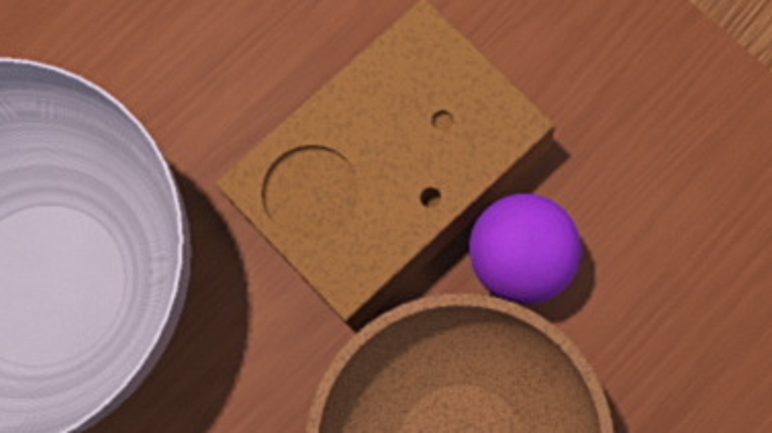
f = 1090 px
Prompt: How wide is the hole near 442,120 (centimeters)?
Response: 0.8

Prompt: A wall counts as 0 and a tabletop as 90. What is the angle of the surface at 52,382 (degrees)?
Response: 54

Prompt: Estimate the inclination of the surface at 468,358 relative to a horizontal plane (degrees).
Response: 39

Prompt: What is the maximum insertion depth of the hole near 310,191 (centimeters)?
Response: 0.4

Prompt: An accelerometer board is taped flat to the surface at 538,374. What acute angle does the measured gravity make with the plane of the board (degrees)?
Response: 43

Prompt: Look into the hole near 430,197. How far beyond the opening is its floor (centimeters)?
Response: 1.0

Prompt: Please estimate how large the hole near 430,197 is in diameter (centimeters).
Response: 0.8

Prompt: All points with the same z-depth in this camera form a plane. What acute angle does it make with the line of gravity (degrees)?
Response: 75

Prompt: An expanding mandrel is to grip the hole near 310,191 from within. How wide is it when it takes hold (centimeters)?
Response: 3.7

